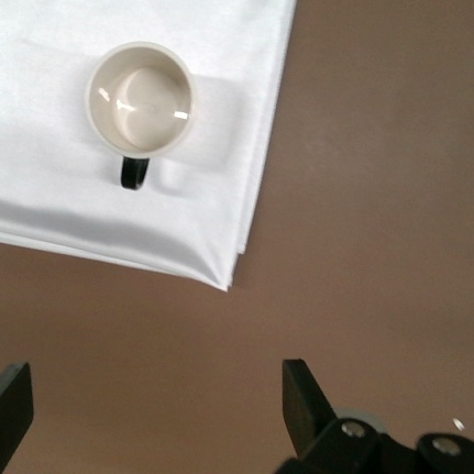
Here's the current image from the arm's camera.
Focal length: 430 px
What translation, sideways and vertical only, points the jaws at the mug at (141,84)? 3.2 centimeters to the left / 15.8 centimeters up.
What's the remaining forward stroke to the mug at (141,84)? 29.1 centimeters.
